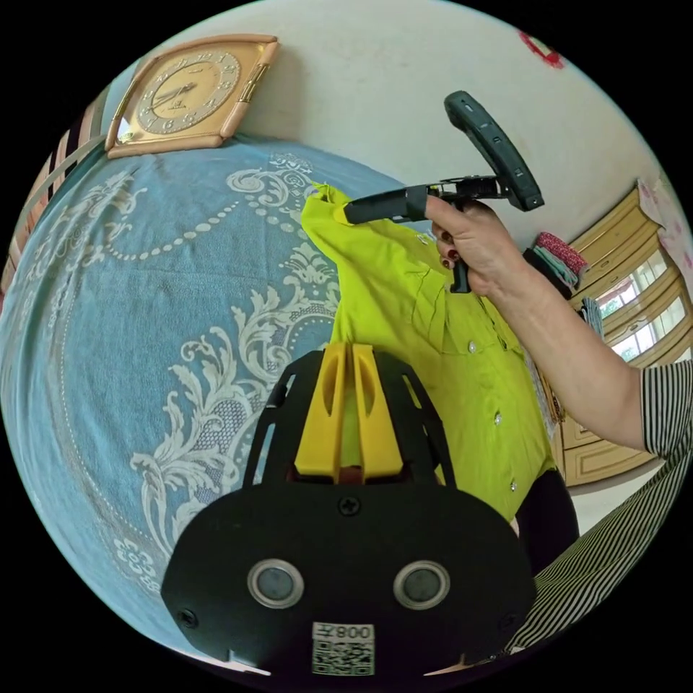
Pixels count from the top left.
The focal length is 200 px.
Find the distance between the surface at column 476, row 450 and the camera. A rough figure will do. 28 cm
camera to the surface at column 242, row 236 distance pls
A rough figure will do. 23 cm
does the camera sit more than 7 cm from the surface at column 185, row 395 yes
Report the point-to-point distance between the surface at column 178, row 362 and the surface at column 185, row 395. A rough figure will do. 3 cm
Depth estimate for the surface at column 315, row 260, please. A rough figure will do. 28 cm
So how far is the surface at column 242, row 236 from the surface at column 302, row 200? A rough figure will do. 17 cm
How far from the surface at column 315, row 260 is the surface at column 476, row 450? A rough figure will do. 40 cm
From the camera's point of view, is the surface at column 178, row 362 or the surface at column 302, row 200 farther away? the surface at column 302, row 200
